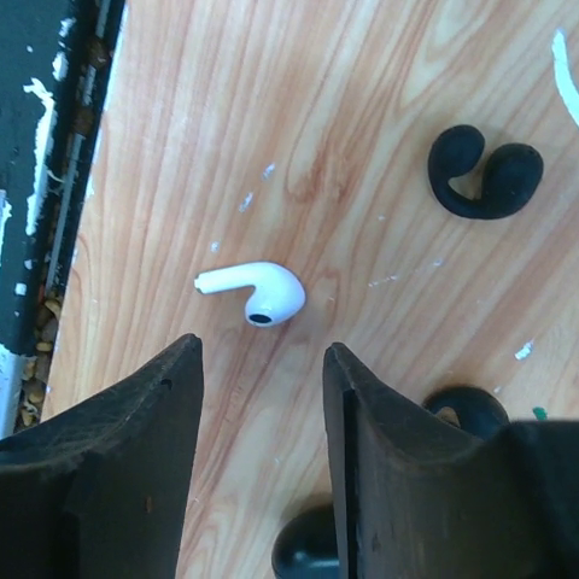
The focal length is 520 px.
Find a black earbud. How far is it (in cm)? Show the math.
Position in the image: (512, 174)
Edges: (428, 158), (534, 193)
Size in the image = √((534 − 428)² + (193 − 158)²) = 112 px
True size ≈ 2.6 cm
Depth = focal length × true size ÷ size in the image = 520 × 2.6 ÷ 112 = 12.1 cm
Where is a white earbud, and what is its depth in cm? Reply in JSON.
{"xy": [274, 302], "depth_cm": 15.3}
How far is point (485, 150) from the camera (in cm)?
13.1
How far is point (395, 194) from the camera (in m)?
0.138
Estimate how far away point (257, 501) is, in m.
0.196
